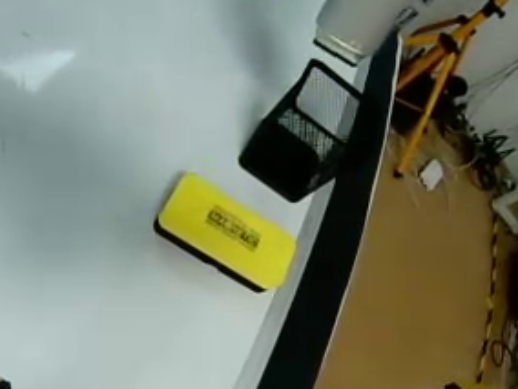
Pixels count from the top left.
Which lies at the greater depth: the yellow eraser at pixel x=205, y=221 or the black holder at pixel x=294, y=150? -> black holder
